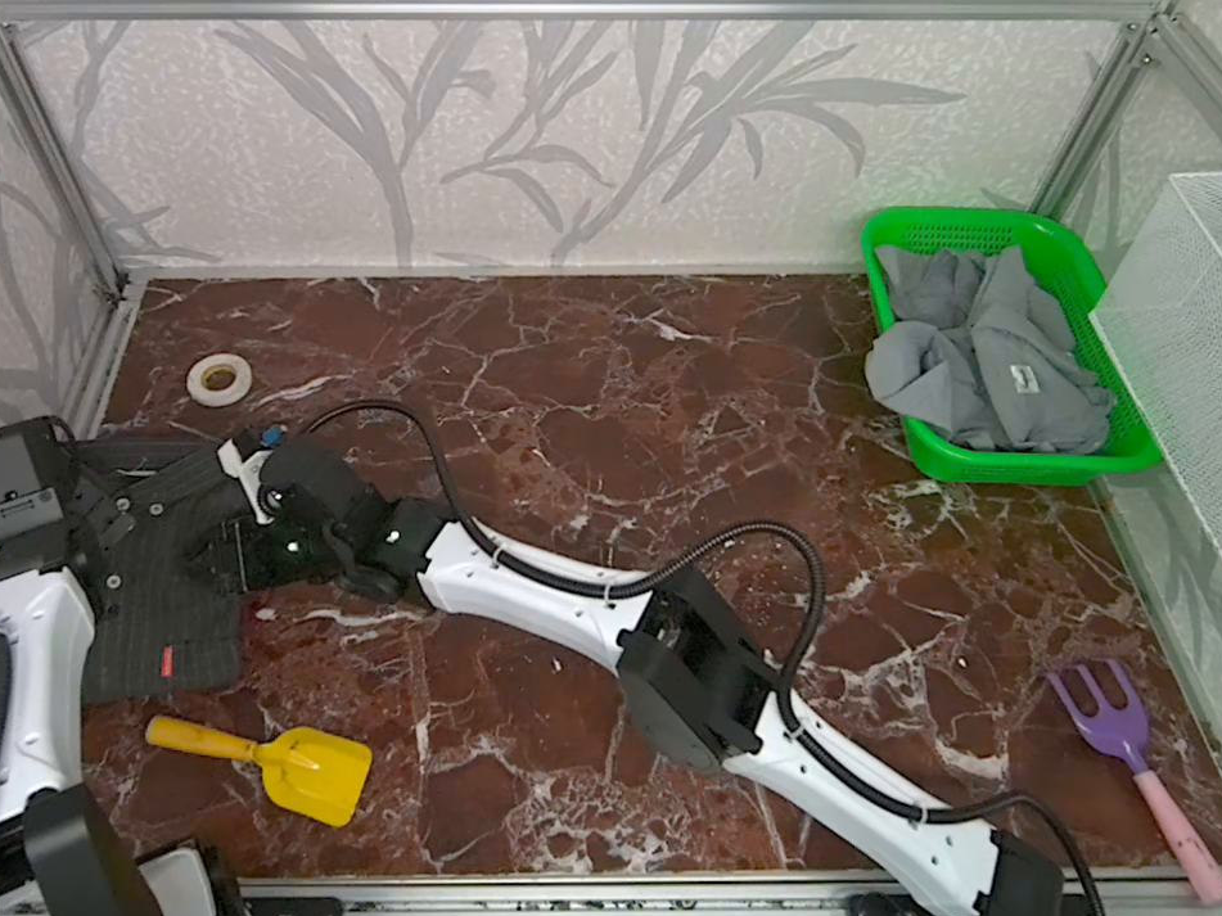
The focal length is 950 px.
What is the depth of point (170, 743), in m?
0.854
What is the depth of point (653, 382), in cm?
114.0
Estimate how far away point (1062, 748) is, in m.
0.868
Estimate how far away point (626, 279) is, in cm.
125.5
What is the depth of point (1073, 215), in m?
1.168
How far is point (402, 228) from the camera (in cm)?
124.6
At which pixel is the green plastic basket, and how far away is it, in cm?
(999, 365), 104.8 cm
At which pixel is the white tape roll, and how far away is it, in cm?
(222, 379), 114.2 cm
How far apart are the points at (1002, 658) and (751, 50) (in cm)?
68.1
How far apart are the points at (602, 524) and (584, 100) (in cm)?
48.5
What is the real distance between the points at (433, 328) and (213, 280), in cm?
30.6
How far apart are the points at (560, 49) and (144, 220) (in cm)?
58.0
